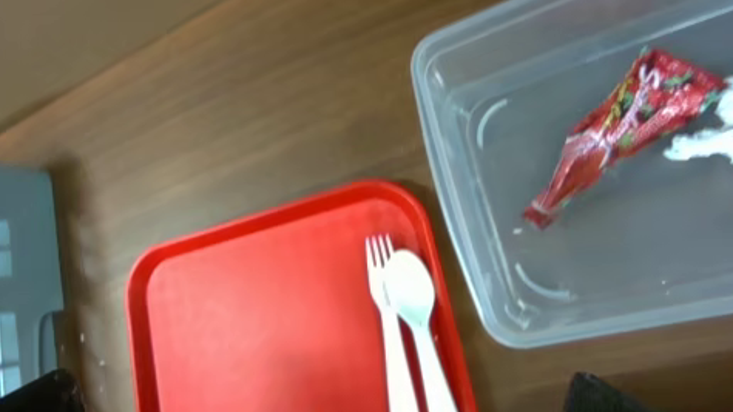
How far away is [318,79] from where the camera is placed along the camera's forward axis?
0.442 metres

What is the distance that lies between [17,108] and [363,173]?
1.461ft

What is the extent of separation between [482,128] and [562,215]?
85 millimetres

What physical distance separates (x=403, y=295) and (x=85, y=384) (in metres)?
0.348

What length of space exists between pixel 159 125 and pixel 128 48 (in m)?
0.100

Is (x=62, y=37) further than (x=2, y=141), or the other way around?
(x=2, y=141)

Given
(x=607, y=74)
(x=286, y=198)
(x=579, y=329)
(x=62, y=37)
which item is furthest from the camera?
(x=62, y=37)

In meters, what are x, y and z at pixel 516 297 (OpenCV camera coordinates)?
(0.104, 0.064, 0.359)

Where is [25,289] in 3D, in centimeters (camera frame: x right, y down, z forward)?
(-34.2, 8.4, 47.1)

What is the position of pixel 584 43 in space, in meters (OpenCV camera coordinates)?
(0.149, -0.112, 0.360)

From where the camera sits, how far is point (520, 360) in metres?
0.357

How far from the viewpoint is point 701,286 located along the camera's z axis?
325 mm

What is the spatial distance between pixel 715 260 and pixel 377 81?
26.6 centimetres

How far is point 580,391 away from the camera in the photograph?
93 mm

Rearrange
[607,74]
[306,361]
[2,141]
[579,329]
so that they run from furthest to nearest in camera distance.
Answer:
[2,141], [306,361], [607,74], [579,329]

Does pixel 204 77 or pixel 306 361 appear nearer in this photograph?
pixel 306 361

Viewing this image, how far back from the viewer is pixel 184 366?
443 mm

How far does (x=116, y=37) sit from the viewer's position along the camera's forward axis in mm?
498

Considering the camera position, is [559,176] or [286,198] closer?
[559,176]

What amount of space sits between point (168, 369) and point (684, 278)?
41.3cm

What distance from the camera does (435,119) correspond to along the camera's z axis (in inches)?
11.66

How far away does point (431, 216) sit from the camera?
1.282 ft

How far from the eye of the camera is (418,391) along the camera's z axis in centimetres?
37.4
